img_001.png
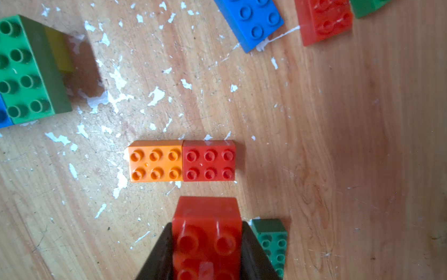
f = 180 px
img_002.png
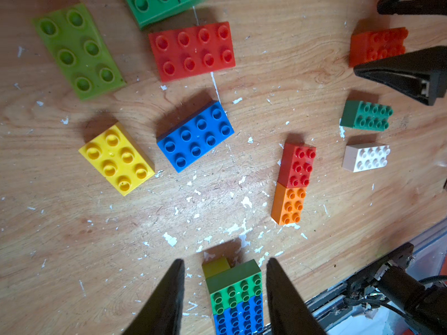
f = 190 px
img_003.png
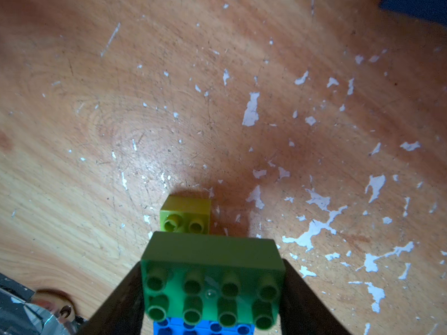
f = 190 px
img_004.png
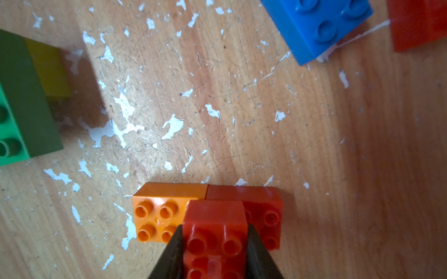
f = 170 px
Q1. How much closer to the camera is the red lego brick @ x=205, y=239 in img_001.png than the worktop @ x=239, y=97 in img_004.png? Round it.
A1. 4 centimetres

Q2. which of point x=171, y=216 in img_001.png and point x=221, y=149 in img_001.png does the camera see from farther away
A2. Point x=171, y=216 in img_001.png

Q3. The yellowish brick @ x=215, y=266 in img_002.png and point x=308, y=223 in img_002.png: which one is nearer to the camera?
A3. The yellowish brick @ x=215, y=266 in img_002.png

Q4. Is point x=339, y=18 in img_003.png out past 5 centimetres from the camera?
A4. Yes

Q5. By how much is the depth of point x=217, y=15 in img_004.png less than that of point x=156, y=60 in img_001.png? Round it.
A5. 5 centimetres

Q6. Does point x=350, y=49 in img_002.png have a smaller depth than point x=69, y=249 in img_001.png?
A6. No

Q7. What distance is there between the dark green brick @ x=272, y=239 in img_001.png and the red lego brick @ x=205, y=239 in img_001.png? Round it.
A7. About 14 centimetres

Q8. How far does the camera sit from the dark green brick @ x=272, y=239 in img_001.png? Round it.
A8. About 19 centimetres

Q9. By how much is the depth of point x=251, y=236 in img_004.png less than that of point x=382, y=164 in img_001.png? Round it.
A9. 14 centimetres

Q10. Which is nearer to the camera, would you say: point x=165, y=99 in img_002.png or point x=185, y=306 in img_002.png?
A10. Point x=165, y=99 in img_002.png

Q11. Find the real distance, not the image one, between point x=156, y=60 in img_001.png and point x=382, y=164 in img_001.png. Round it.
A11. About 26 centimetres

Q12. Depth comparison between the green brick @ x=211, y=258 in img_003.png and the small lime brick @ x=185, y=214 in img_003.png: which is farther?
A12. The small lime brick

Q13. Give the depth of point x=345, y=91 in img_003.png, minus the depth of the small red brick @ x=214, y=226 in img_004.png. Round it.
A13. 4 centimetres

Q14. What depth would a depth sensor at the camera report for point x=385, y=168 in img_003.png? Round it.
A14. About 13 centimetres

